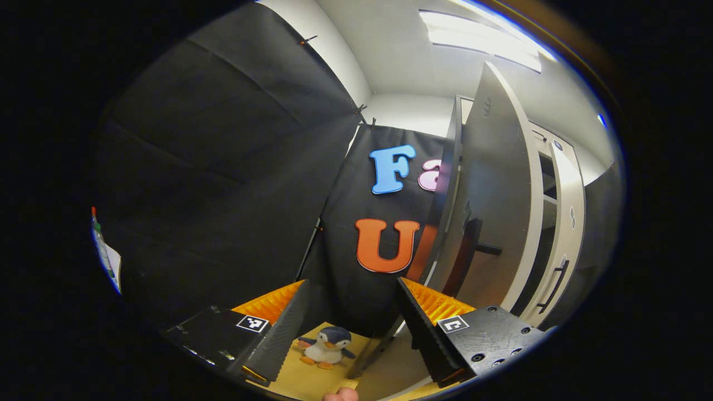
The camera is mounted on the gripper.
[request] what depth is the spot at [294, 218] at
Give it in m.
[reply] approximately 0.855 metres
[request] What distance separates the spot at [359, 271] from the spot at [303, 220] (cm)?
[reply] approximately 42.5 centimetres
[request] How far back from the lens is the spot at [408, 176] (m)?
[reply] approximately 1.012 metres
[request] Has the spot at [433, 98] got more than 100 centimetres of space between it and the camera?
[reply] yes
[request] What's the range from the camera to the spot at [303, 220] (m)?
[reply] approximately 0.918 metres
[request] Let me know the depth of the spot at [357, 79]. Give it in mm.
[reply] approximately 1825 millimetres
